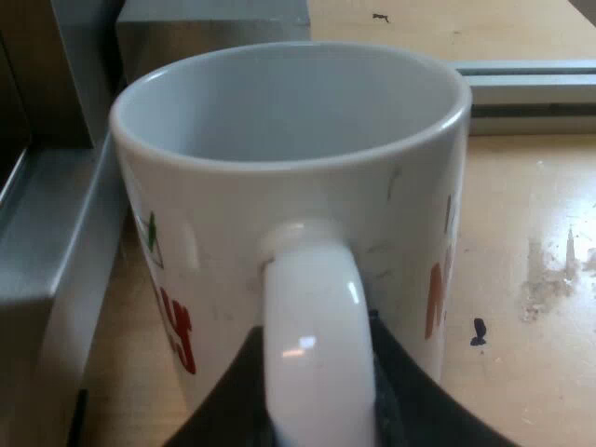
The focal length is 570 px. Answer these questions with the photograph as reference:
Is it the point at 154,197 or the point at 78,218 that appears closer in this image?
the point at 154,197

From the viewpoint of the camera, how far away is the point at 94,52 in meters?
0.214

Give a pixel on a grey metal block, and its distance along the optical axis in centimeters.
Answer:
(214, 23), 22.6 centimeters

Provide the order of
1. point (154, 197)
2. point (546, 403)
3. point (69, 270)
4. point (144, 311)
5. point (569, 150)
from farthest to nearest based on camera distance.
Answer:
point (569, 150) → point (144, 311) → point (546, 403) → point (69, 270) → point (154, 197)

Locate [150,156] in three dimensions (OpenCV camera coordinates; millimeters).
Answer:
(-31, -15, 112)

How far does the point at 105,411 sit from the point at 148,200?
10.0 cm

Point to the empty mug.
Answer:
(289, 185)

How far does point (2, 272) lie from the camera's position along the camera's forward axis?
0.523 feet

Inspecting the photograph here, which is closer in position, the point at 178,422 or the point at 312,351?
the point at 312,351

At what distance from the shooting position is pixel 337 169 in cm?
10.5

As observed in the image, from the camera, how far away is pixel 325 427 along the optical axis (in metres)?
0.078

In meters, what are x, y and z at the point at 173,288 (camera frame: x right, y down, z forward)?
(-0.030, 0.012, 0.128)

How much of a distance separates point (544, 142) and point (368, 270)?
0.226m

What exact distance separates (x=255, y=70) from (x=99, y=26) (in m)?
0.087

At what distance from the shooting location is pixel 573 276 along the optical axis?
0.771ft

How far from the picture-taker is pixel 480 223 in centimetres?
25.9

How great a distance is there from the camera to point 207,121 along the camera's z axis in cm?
16.8

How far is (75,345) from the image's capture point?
0.168 meters

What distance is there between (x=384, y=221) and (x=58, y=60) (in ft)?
0.438
